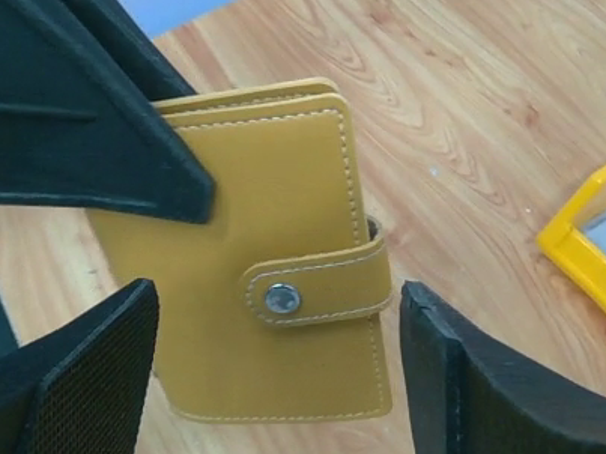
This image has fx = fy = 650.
camera distance the spot at pixel (557,299) minus the spot at pixel (193,328): 29.2 centimetres.
camera distance the spot at pixel (233,60) minus the spot at pixel (360,302): 44.6 centimetres.
camera distance the spot at pixel (337,66) minus the spot at pixel (122,125): 45.6 centimetres.
the spot at pixel (334,274) distance from viewpoint: 17.0 centimetres.
direct distance the spot at pixel (337,66)–the spot at pixel (233,60): 10.0 centimetres.
